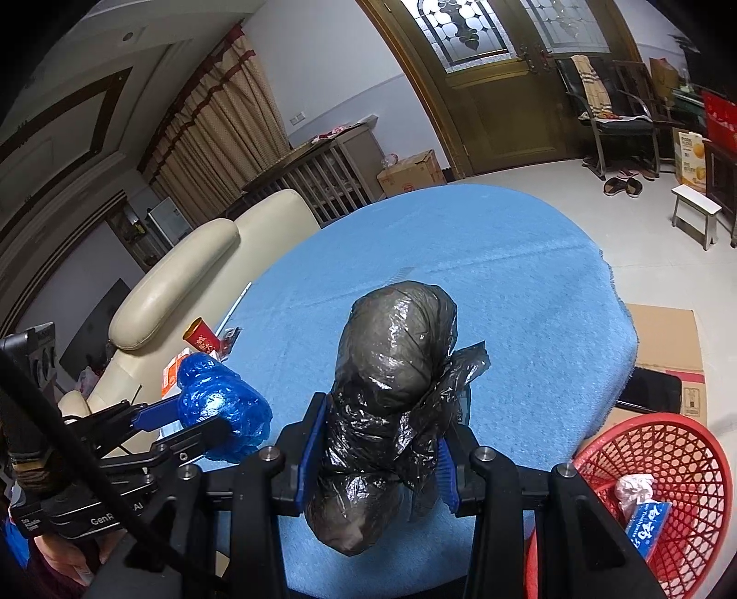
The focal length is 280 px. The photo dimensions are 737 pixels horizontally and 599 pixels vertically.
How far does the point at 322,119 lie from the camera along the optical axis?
2199mm

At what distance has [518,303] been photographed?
0.289 m

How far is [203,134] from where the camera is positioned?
242.5cm

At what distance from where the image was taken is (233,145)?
99.48 inches

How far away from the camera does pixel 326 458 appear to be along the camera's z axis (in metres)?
0.099

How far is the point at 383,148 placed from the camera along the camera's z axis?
2.299m

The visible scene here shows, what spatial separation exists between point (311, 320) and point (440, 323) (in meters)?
0.398

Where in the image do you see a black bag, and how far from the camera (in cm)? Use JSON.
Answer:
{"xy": [392, 392], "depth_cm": 9.3}

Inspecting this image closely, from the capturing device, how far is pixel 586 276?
26.3 cm

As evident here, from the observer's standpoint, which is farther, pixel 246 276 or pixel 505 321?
pixel 246 276

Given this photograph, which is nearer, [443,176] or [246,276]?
[246,276]

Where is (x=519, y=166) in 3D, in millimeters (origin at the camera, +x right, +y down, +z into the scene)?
(1337, -1439, 2032)

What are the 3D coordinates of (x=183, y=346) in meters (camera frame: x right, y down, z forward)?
(-0.524, 0.060, 0.655)

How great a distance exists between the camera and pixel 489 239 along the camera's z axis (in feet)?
1.316

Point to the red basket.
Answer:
(691, 461)

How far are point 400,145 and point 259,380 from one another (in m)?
2.552

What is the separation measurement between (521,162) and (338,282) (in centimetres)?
246.1

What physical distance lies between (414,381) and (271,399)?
340mm

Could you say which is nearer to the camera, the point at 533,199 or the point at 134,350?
the point at 533,199
